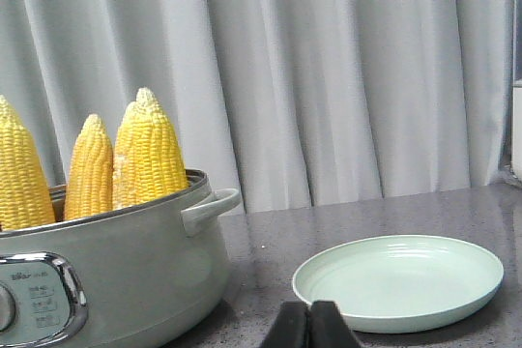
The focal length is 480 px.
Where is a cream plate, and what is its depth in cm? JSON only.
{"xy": [391, 284], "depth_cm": 48.6}
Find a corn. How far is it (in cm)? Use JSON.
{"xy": [89, 188], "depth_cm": 51.6}
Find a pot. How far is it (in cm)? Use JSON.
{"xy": [100, 289], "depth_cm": 37.0}
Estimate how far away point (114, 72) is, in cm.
82.1
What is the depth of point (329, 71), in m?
0.81
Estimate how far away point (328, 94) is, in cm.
82.8
